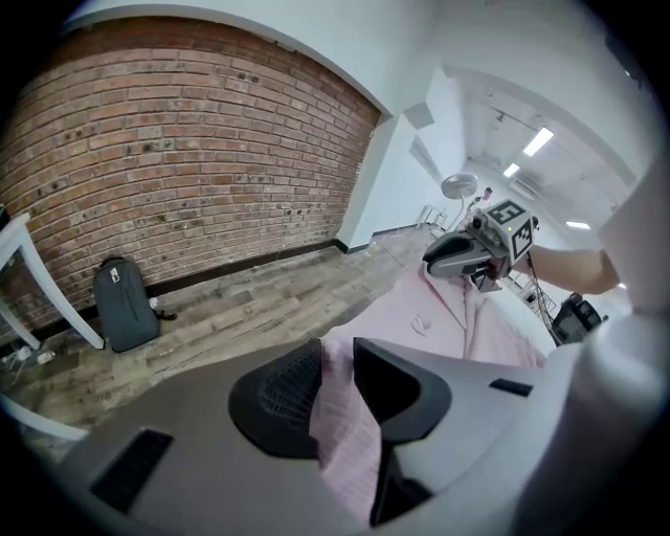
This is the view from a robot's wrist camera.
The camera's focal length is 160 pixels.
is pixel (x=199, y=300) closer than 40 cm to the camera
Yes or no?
No
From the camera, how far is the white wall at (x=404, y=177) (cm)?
202.9 cm from the camera.
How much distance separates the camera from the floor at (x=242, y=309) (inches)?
34.5 in or so.
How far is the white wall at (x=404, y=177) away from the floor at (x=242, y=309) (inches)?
Roughly 97.8 in.
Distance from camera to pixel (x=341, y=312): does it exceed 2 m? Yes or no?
No
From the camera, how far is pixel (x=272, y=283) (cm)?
The depth is 111.5 cm.
